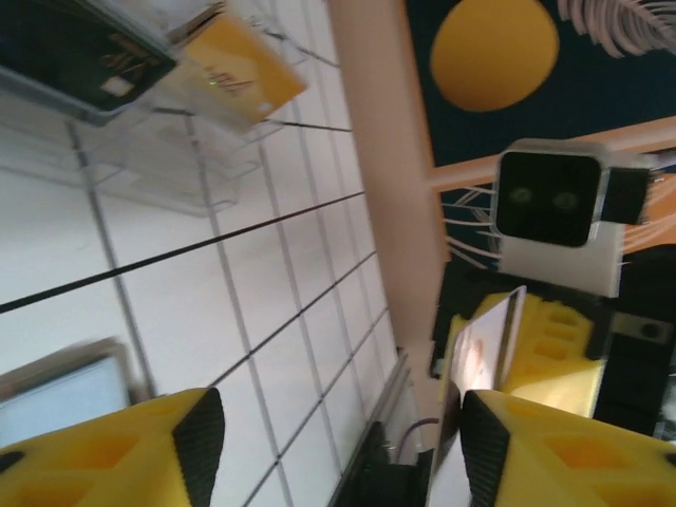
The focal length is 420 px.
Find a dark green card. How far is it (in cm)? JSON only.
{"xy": [74, 53], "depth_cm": 17.4}
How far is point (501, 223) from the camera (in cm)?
19.7
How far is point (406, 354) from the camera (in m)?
0.785
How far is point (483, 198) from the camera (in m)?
0.689
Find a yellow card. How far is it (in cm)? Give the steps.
Location: (238, 69)
Endpoints: (199, 112), (267, 44)
Span in the image = √((267 − 199)² + (112 − 44)²) = 96 px
Actual span ≈ 5.9 cm
Depth = focal length × actual span ÷ span in the image = 420 × 5.9 ÷ 96 = 25.8 cm
